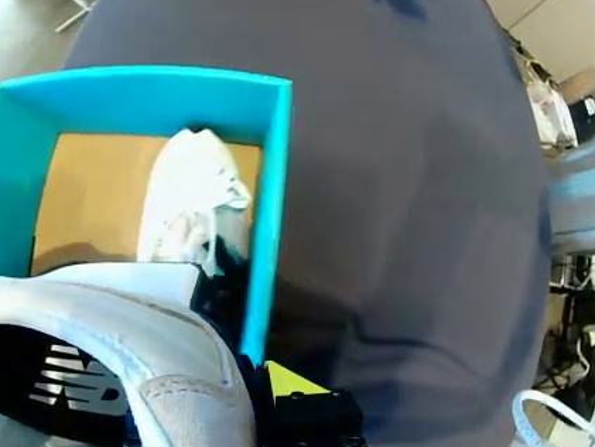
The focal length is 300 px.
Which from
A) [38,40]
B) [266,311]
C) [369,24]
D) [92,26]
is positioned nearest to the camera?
[266,311]

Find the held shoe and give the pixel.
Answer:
(79, 328)

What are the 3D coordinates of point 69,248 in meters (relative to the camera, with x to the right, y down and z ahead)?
(-0.267, 0.025, 0.279)

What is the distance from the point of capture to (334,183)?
1.231 ft

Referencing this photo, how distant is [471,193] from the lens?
0.434 metres

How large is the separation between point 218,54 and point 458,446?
2.501 ft

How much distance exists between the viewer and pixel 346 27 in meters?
0.429

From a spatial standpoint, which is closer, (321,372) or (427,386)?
(321,372)

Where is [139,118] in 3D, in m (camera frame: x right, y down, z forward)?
(-0.166, -0.119, 0.278)

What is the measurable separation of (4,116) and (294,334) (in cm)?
41.4

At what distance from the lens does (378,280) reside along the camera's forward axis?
37.1 cm

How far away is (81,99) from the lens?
0.226 meters

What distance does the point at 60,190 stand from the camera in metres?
0.284

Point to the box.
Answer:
[269, 215]

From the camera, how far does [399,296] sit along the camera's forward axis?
37.6 cm

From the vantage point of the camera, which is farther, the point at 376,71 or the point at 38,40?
the point at 38,40

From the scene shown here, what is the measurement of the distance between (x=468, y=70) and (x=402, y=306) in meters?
0.500

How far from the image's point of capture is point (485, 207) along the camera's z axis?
1.443ft

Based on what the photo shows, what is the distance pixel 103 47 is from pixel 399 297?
56.6cm
